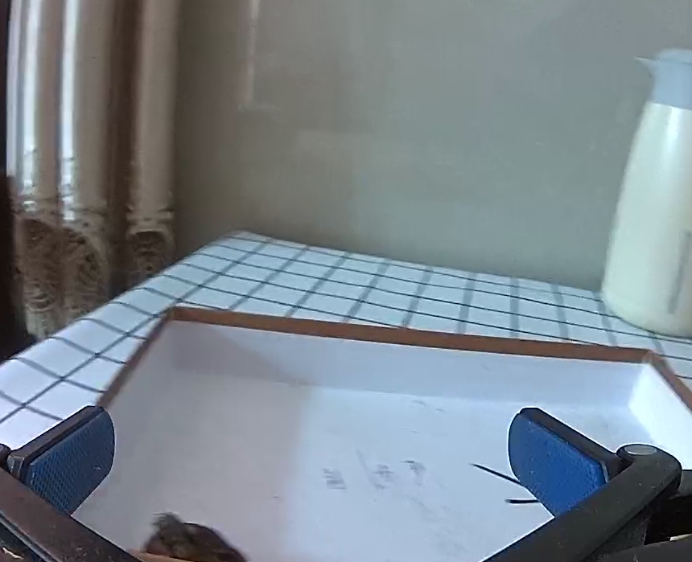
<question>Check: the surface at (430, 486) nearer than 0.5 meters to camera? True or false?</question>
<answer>True</answer>
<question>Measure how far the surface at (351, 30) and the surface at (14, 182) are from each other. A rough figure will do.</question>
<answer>0.44 meters</answer>
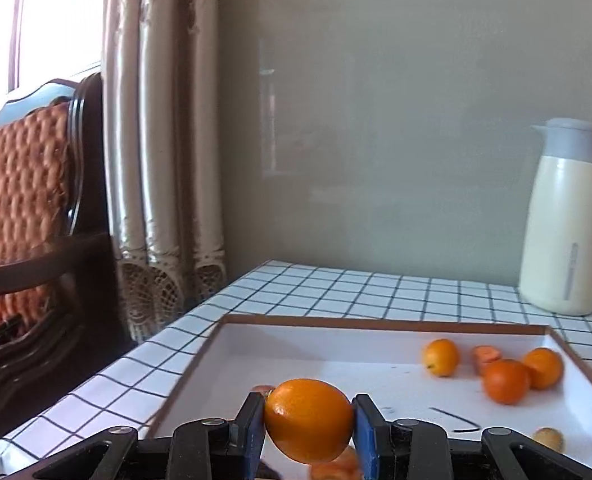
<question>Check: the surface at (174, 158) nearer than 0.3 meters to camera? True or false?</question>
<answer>False</answer>
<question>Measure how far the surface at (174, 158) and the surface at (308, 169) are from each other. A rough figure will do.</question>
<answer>0.23 meters</answer>
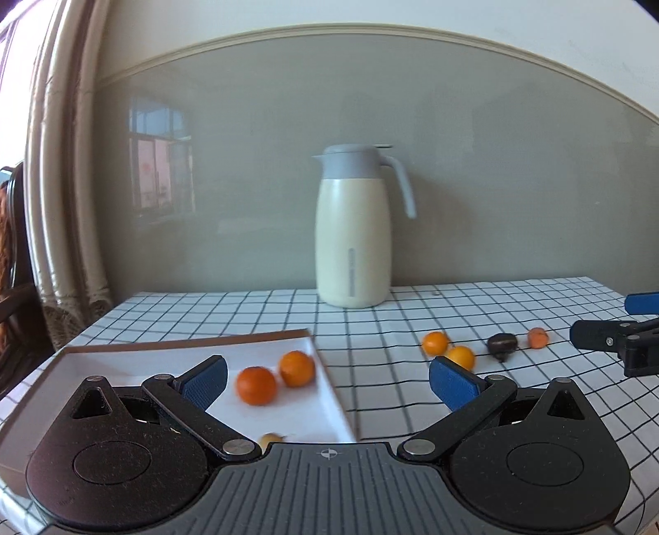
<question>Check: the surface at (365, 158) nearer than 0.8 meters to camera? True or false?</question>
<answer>True</answer>
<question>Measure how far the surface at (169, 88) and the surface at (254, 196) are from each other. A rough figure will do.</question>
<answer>0.34 meters</answer>
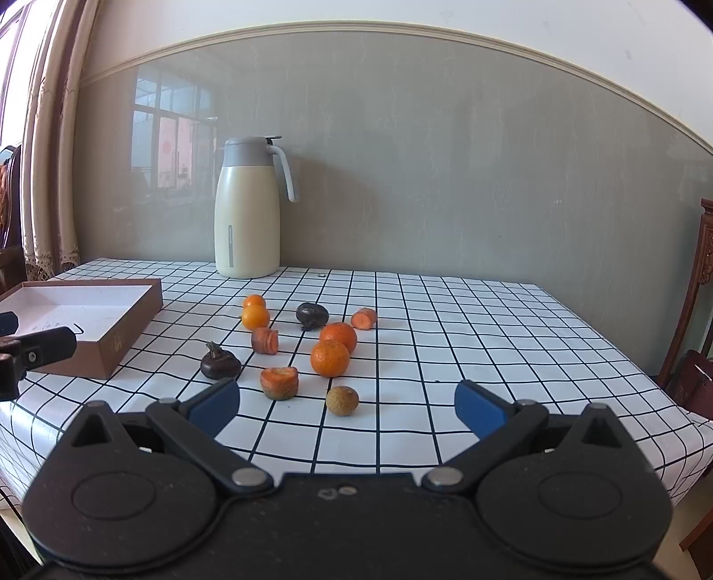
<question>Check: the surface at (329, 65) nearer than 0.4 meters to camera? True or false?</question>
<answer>False</answer>
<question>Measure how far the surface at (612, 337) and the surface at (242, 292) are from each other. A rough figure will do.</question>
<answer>0.96 meters</answer>
